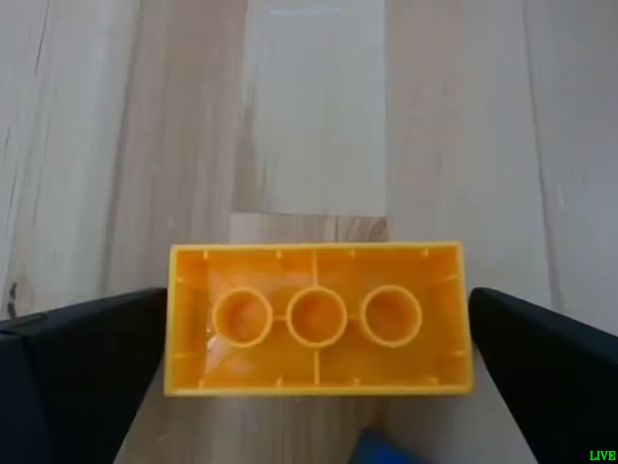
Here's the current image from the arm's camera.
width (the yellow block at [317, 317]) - 3.1 cm
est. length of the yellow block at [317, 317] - 6.2 cm
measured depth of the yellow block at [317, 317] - 8.9 cm
